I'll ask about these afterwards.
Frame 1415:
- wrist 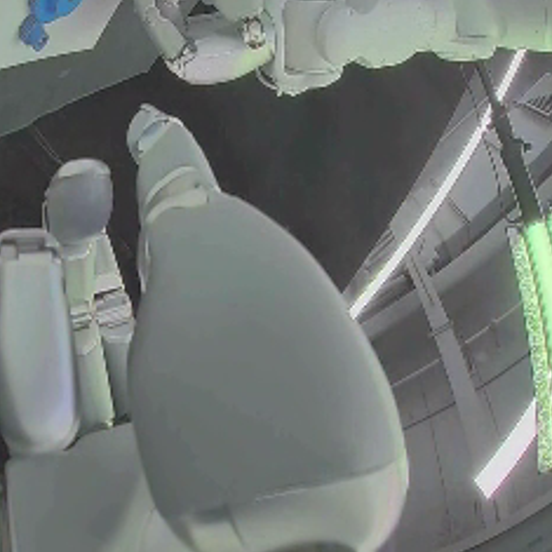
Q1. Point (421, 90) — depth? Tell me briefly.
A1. 93.9 centimeters, roughly.

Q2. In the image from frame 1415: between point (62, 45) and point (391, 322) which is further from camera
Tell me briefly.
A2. Point (391, 322) is more distant.

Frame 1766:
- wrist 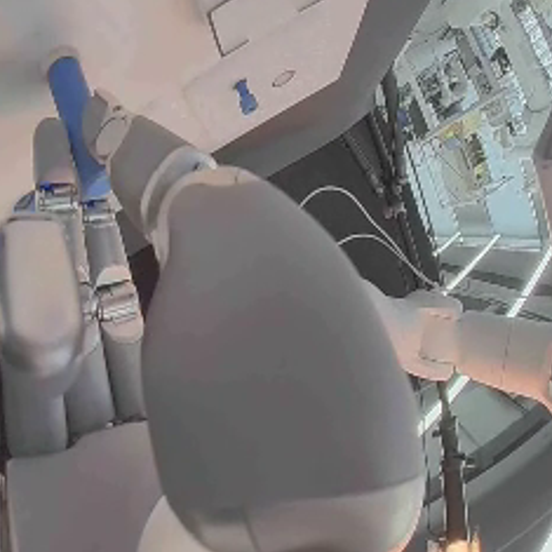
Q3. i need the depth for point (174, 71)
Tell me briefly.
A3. Depth: 17.2 centimeters.

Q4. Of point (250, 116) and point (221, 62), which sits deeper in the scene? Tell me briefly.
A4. Point (250, 116).

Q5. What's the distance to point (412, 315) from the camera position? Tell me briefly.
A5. Point (412, 315) sits about 49.4 centimeters away.

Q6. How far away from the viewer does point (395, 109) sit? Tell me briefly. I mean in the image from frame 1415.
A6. Maybe 95.2 centimeters.

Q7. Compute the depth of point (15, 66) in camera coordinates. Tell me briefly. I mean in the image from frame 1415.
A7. About 19.8 centimeters from the camera.

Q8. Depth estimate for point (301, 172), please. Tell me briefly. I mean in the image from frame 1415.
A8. Estimated at 99.7 centimeters.

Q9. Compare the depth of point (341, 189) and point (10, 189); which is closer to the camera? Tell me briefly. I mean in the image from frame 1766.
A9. Pretty sure it's point (10, 189).

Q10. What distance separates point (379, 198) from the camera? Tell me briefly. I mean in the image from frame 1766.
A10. Estimated at 79.8 centimeters.

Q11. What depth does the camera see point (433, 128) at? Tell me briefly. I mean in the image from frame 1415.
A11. Close to 100.3 centimeters.

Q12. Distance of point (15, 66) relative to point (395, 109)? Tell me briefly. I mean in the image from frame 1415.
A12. Approximately 101.5 centimeters.

